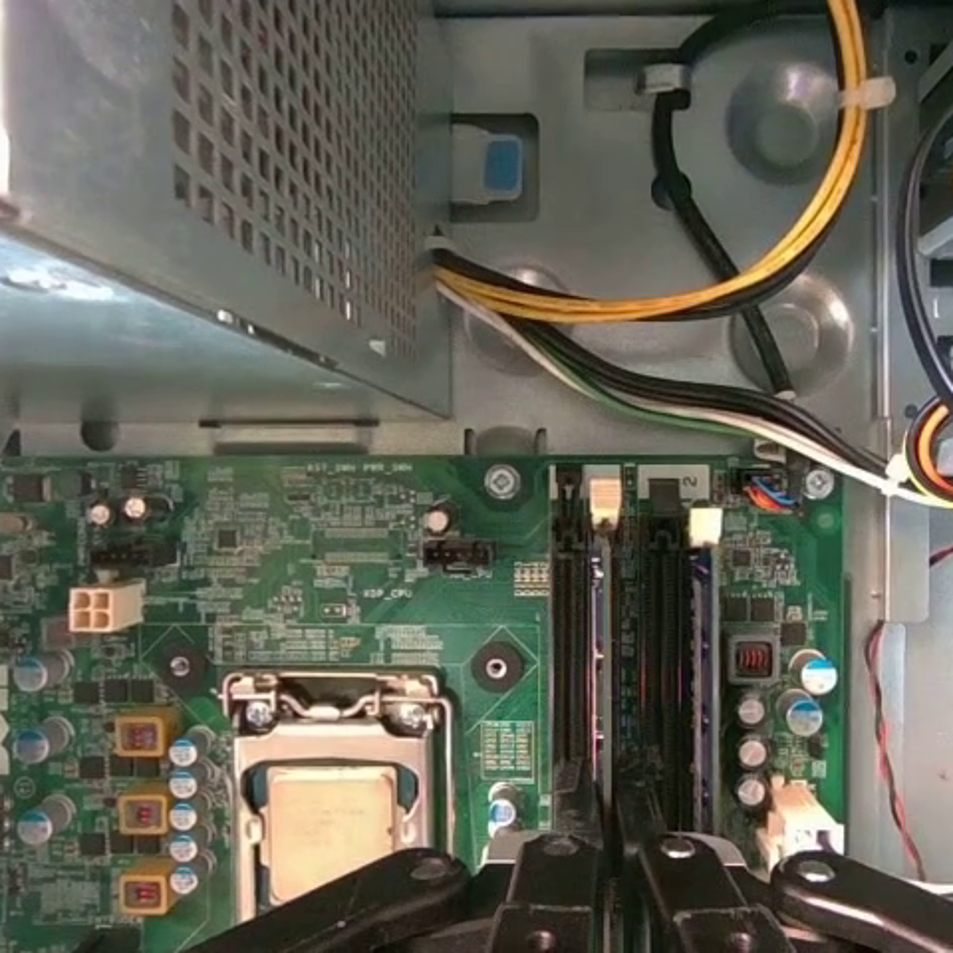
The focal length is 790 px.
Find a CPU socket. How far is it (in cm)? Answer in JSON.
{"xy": [326, 805], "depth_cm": 17.9}
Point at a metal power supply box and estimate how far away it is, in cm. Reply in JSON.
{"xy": [219, 181], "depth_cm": 6.8}
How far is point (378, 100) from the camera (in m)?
0.124
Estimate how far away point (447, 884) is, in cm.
9.4
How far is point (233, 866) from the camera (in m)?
0.182
